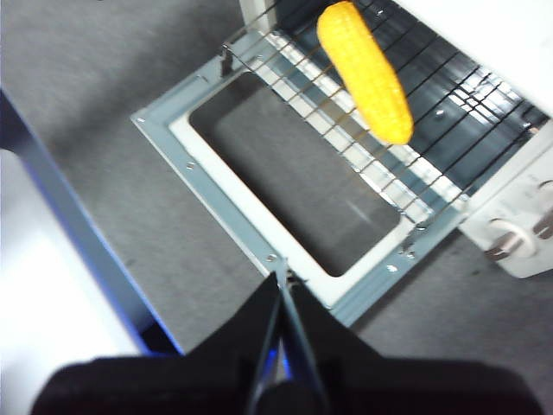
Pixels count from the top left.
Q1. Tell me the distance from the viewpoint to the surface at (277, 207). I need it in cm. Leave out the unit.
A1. 39.9

